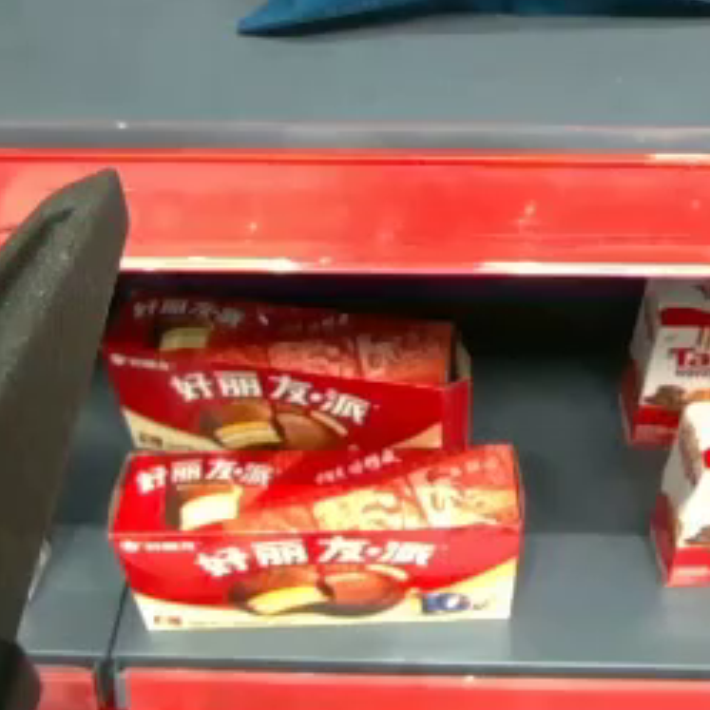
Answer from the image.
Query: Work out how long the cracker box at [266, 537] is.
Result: 235 mm
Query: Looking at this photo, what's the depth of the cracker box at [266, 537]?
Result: 544 mm
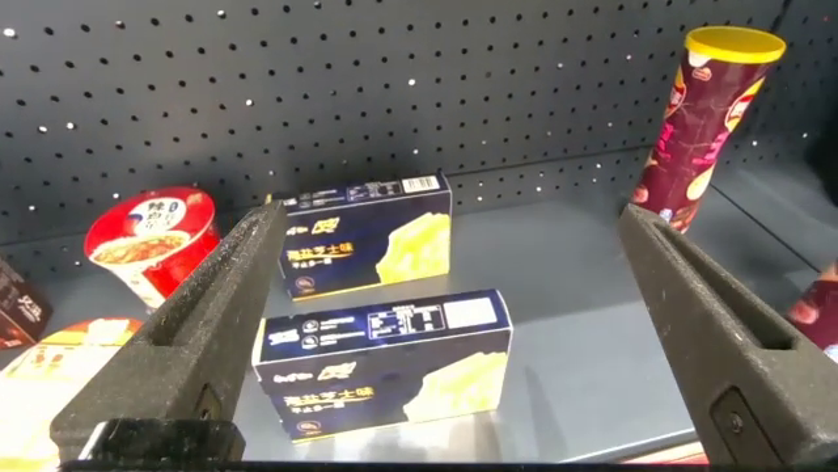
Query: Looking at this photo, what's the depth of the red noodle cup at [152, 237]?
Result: 334 mm
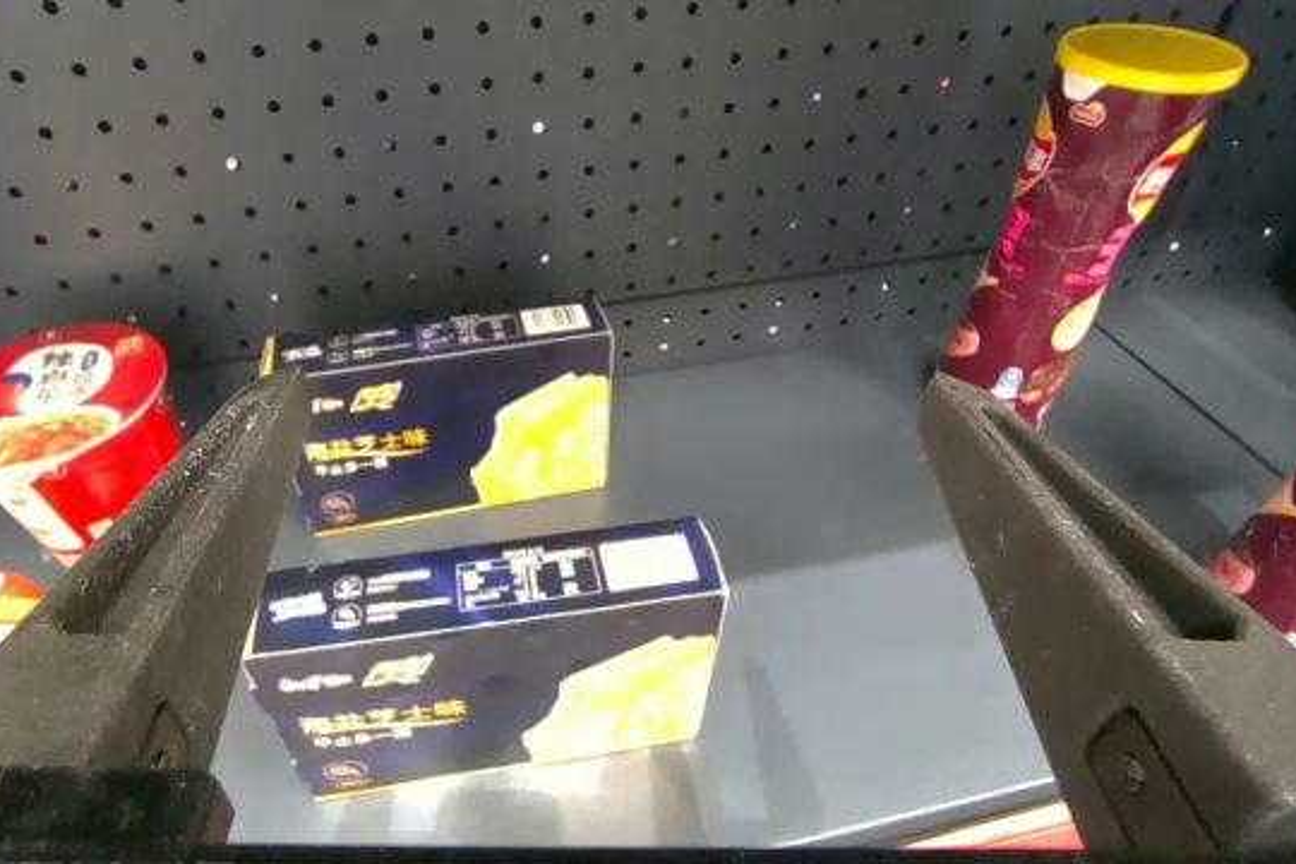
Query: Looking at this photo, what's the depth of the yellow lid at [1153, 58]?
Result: 334 mm
